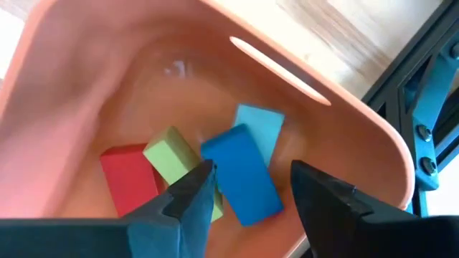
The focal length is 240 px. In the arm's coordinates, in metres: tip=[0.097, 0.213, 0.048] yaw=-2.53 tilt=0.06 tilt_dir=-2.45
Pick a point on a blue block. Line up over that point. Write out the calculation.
Blue block: pixel (244, 172)
Spot straight below the gripper: (248, 148)
Gap right in the picture ≈ -0.003 m
Gap up in the picture ≈ -0.014 m
Picture right, in the arm's axes = (cos(yaw), sin(yaw)) = (cos(-2.53), sin(-2.53)) = (-0.819, -0.574)
Picture up, in the arm's axes = (-sin(yaw), cos(yaw)) = (0.574, -0.819)
Move = gap right × picture right + gap up × picture up = -0.003 × (-0.819, -0.574) + (-0.014) × (0.574, -0.819) = (-0.006, 0.013) m
New position = tip + move = (0.097, 0.213) + (-0.006, 0.013) = (0.091, 0.226) m
Length of the move = √((-0.006)² + 0.013²) = 0.014 m
Lined up to begin with (within 0.02 m)? 0.014 < 0.02, so yes
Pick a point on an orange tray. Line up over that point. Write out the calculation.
Orange tray: pixel (344, 107)
Spot straight below the gripper: (248, 148)
Gap right in the picture ≈ 0.033 m
Gap up in the picture ≈ 0.032 m
Picture right, in the arm's axes = (cos(yaw), sin(yaw)) = (cos(-2.53), sin(-2.53)) = (-0.819, -0.574)
Picture up, in the arm's axes = (-sin(yaw), cos(yaw)) = (0.574, -0.819)
Move = gap right × picture right + gap up × picture up = 0.033 × (-0.819, -0.574) + 0.032 × (0.574, -0.819) = (-0.009, -0.045) m
New position = tip + move = (0.097, 0.213) + (-0.009, -0.045) = (0.088, 0.168) m
Length of the move = √((-0.009)² + (-0.045)²) = 0.046 m
Lined up to begin with (within 0.02 m)? 0.046 ≥ 0.02, so no
